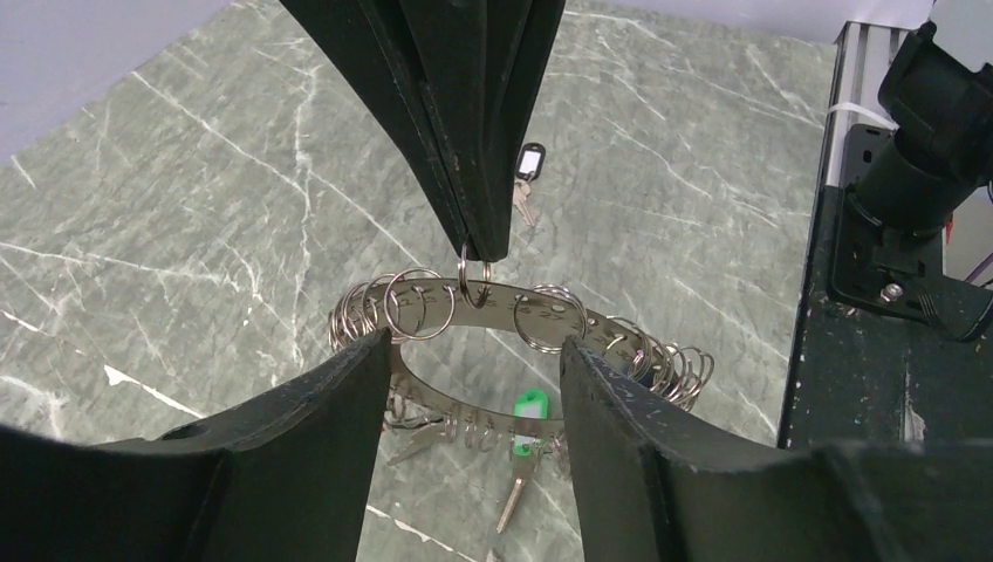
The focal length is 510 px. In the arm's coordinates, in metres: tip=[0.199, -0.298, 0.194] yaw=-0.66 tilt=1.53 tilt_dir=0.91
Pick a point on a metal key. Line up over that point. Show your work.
Metal key: at (429, 436)
Spot straight below the gripper: (500, 501)
Gap right in the picture ~ -0.044 m
Gap up in the picture ~ 0.038 m
Picture right, in the arm's axes = (cos(yaw), sin(yaw)) = (cos(-0.66), sin(-0.66)) = (0.790, -0.613)
Picture up, in the arm's axes = (-sin(yaw), cos(yaw)) = (0.613, 0.790)
Move = gap right * picture right + gap up * picture up = -0.044 * (0.790, -0.613) + 0.038 * (0.613, 0.790) = (-0.011, 0.057) m
Goal = tip + move = (0.199, -0.298) + (-0.011, 0.057) = (0.188, -0.241) m
Distance to move = sqrt((-0.011)**2 + 0.057**2) = 0.058 m
Lined up before moving (within 0.02 m)? 0.058 >= 0.02, so no
